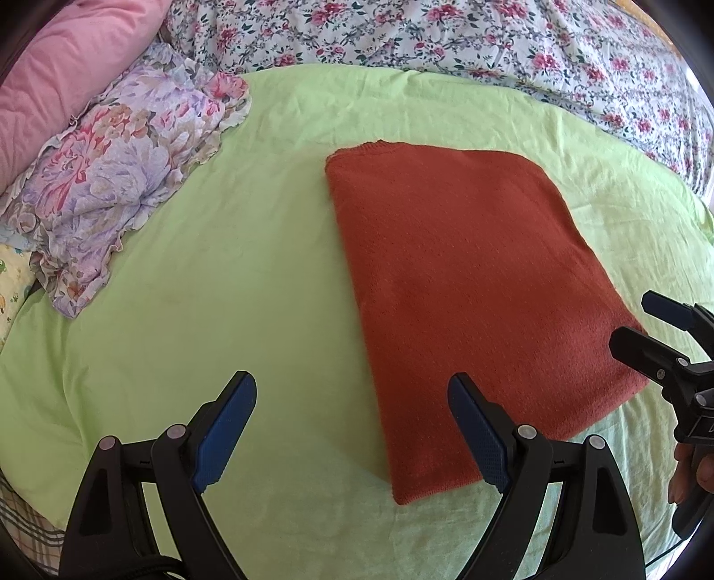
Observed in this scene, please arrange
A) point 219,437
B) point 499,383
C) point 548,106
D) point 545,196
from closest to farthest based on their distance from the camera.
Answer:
point 219,437 < point 499,383 < point 545,196 < point 548,106

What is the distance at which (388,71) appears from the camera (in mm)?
327

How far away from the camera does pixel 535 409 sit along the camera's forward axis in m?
0.14

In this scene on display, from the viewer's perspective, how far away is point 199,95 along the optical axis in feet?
1.03

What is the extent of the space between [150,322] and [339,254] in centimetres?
20.2

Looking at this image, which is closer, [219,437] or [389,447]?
[219,437]

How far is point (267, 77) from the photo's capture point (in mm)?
334

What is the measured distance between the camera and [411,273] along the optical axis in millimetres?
194

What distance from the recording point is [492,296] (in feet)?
0.58

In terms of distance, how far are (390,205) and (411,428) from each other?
0.587ft

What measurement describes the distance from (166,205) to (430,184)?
34.9 centimetres

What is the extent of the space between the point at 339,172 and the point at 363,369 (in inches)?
7.72

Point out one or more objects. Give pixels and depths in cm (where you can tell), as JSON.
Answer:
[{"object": "pink quilt", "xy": [58, 72]}, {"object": "crumpled lilac floral cloth", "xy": [120, 188]}, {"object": "light green sheet", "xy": [214, 277], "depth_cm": 24.3}, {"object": "rust-red knit garment", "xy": [469, 294], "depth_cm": 18.0}]

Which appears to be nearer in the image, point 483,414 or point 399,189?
point 483,414

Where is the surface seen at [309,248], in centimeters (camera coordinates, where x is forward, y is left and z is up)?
(25.2, 4.0, 4.7)

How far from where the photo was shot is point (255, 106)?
1.149 ft

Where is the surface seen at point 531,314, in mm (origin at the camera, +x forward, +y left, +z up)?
(164, -125, -11)

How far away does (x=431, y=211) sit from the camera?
0.720 ft
